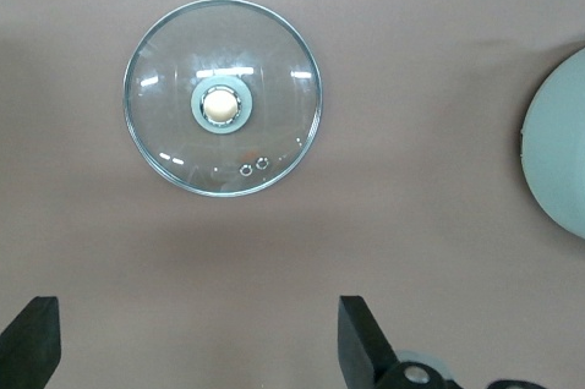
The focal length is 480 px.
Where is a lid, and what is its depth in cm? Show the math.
Position in the image: (222, 87)
Edge pixels: (125, 97), (321, 97)
Span in pixels = 321 − 125 = 196 px
Actual span ≈ 23.6 cm
Depth = focal length × actual span ÷ span in pixels = 480 × 23.6 ÷ 196 = 57.8 cm
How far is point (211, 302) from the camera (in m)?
0.613
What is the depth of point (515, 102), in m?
0.564
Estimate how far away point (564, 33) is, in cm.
55.0
